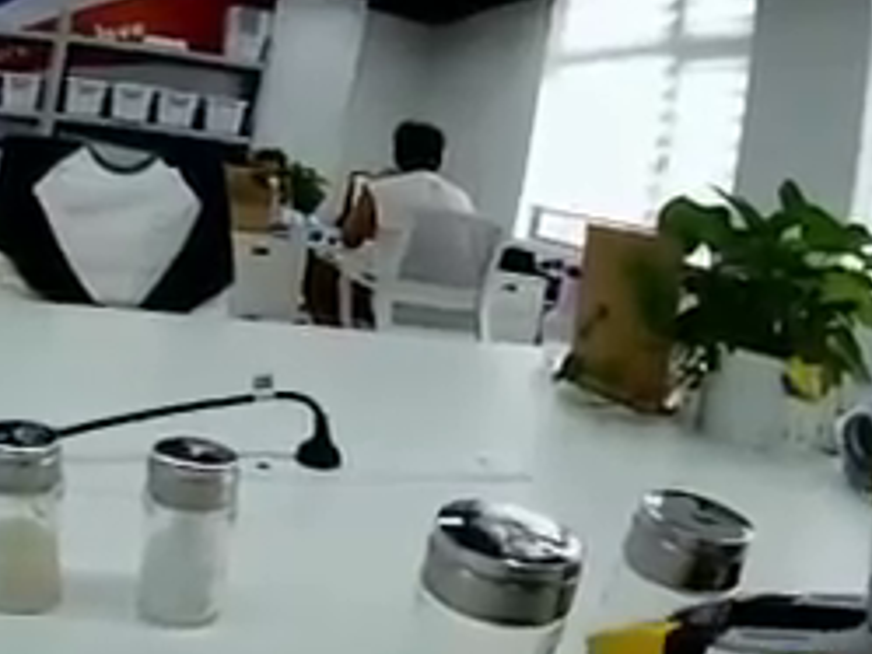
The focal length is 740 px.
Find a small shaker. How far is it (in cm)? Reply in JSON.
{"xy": [194, 470], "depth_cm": 33.0}
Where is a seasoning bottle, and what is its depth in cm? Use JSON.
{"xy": [495, 592], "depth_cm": 21.8}
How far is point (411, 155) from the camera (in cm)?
283.0
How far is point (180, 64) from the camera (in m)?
4.71
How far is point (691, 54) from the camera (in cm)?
305.8
